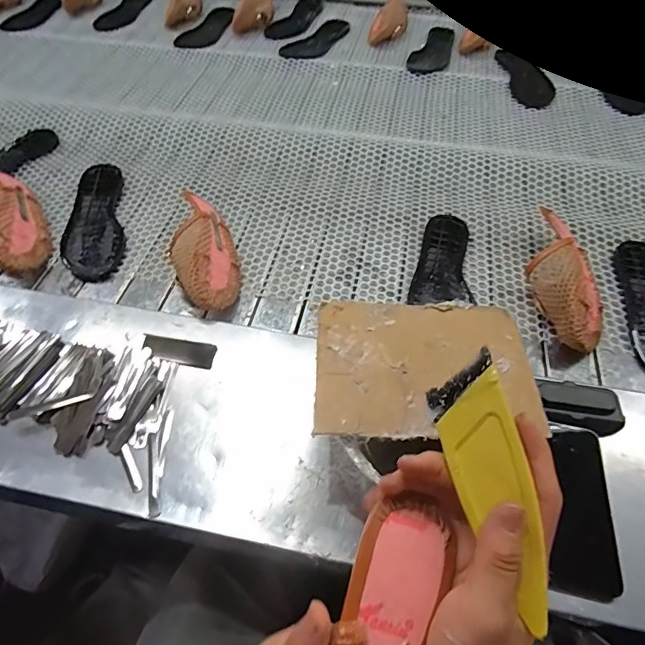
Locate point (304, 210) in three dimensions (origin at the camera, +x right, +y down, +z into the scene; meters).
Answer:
(-0.030, -0.186, 0.722)

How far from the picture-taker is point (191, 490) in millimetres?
439

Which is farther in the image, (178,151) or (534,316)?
(178,151)

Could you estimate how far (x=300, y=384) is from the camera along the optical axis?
1.673ft

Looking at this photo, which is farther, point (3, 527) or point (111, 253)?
point (3, 527)

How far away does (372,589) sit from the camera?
0.253 metres

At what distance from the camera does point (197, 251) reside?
1.888 feet

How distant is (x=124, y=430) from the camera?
472mm

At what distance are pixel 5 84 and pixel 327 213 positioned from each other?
82.4 centimetres

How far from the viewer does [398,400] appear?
0.415 metres

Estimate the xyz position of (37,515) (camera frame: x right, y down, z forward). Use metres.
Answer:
(-0.647, 0.439, 0.986)

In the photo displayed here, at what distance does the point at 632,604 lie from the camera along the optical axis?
0.375m

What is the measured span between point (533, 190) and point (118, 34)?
105.5 cm

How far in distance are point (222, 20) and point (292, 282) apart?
0.871 m

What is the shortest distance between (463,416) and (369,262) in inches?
16.38

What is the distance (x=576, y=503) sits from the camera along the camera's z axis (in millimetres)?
433

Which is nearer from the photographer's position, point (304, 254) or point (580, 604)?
point (580, 604)

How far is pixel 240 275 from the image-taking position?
0.639 m

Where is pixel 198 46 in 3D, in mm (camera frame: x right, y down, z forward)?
(-299, -666, 1046)

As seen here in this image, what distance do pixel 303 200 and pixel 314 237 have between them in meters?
0.088

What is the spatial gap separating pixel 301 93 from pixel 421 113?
25.9 cm

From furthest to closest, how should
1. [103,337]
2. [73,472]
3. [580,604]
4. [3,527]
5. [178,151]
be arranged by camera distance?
[3,527], [178,151], [103,337], [73,472], [580,604]

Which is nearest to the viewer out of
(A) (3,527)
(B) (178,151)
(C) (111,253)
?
(C) (111,253)
